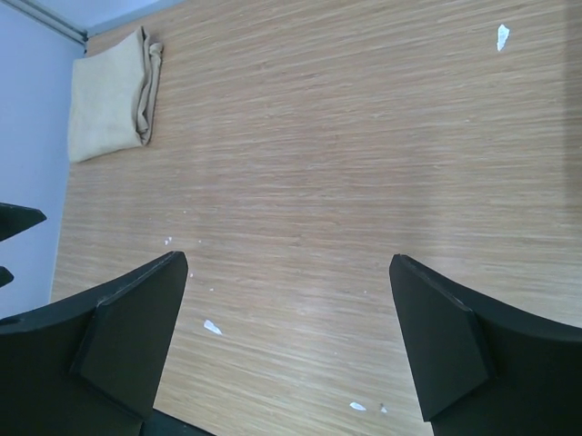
Point (x=171, y=140) appears at a camera distance of 61 cm.
From the lens, point (x=184, y=160) is about 59 cm away.
The distance between the lens and point (x=462, y=306) is 9 cm.
In terms of distance to the camera, between point (x=447, y=354) and point (x=215, y=103) the larger belongs to point (x=215, y=103).
Depth comparison of point (x=18, y=176) and point (x=460, y=367): the farther is point (x=18, y=176).
The actual distance between point (x=171, y=140) and point (x=462, y=306) is close to 60 cm.
